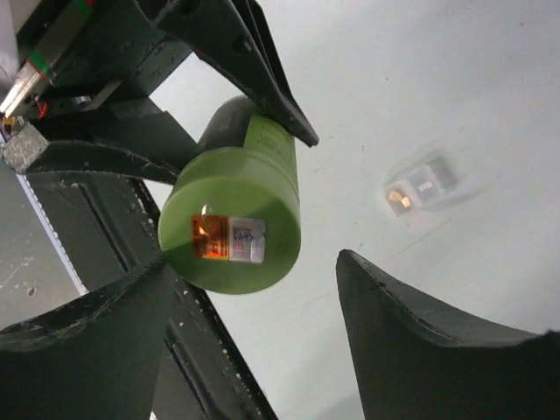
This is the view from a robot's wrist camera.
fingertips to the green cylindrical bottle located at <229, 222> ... 1.3 inches
